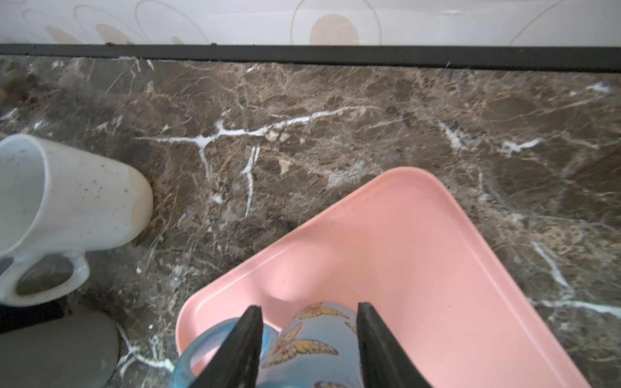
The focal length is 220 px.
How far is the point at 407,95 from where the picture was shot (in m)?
0.204

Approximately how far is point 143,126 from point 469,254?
1.211 ft

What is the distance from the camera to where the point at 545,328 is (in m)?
0.143

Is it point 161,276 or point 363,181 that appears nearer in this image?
point 363,181

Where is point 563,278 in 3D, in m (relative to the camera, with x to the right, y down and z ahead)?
(0.184, 0.059, 0.157)

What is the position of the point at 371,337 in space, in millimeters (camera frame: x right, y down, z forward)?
(21, 47, 75)

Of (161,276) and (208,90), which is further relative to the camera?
(208,90)

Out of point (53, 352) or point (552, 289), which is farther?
point (53, 352)

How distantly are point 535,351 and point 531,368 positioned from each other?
0.011 meters

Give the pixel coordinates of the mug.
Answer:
(312, 343)

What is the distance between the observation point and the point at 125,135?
27.6cm

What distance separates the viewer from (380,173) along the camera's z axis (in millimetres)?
198

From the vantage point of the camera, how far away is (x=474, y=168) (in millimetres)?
182

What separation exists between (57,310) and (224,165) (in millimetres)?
258

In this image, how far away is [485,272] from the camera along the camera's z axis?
0.164 meters

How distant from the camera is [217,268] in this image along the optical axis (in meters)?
0.219

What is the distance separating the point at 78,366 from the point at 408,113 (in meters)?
0.370

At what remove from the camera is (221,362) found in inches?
2.50
